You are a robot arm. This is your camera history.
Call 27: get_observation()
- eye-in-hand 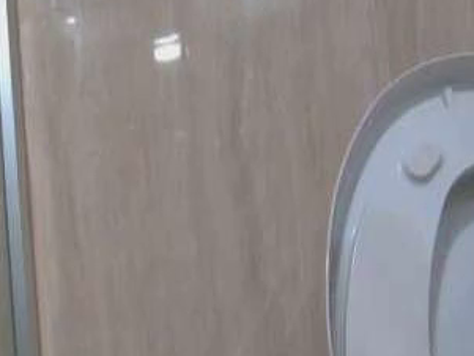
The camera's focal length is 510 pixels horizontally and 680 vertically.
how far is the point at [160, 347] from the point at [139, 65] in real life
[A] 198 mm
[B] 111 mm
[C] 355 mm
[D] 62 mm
C
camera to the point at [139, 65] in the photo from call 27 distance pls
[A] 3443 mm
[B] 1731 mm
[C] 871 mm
C
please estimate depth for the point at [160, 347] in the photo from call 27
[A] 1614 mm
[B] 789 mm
B
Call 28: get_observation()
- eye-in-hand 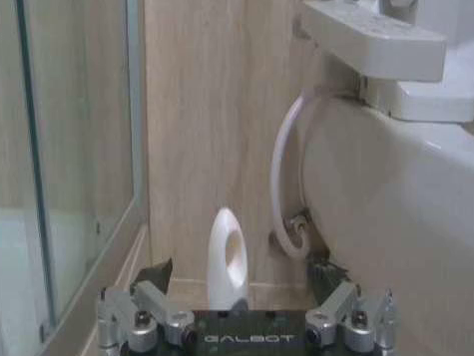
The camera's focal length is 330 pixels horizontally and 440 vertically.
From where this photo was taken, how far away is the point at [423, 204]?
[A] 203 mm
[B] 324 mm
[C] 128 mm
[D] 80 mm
B
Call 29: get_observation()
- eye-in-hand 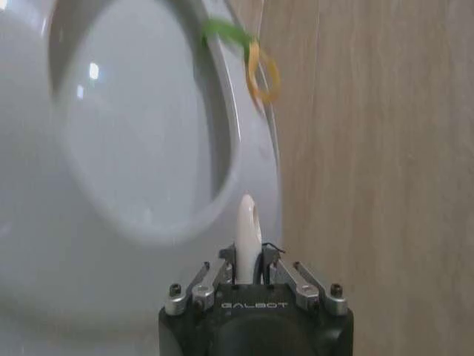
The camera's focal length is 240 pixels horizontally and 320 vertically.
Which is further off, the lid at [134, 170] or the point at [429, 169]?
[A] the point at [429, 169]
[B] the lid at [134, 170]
A
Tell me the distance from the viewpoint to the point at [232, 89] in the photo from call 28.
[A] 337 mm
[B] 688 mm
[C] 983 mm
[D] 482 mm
B
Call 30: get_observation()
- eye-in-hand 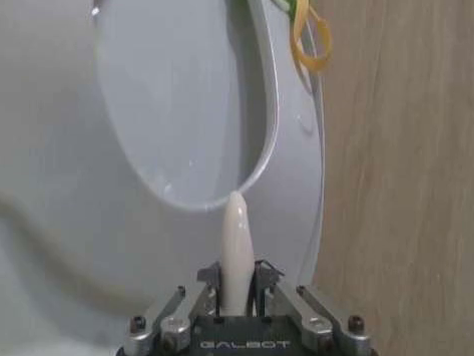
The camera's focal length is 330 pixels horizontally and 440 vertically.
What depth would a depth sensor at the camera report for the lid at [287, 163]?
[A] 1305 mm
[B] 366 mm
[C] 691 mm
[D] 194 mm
B
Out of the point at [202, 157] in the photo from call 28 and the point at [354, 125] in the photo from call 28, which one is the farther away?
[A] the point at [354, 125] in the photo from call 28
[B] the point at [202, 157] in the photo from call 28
B
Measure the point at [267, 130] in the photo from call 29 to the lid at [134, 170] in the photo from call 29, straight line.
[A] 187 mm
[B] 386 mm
A
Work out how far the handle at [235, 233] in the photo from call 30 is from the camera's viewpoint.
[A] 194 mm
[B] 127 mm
A
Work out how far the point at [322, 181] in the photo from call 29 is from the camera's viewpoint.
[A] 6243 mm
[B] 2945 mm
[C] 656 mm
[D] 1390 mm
C
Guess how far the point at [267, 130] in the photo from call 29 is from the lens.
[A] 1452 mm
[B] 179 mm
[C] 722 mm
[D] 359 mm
D
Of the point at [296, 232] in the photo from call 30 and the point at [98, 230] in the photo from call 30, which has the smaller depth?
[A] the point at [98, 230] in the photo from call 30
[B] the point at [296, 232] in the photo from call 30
A
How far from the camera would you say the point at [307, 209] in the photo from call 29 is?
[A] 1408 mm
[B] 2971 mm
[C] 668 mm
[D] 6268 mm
C
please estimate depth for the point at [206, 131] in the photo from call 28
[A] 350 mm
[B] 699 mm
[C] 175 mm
B
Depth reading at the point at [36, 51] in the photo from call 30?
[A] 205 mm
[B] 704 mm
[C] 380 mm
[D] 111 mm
A
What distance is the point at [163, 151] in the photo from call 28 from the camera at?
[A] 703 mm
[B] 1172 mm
A
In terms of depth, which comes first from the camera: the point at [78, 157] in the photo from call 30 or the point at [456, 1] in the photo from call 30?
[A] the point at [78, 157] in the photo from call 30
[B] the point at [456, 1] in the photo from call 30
A
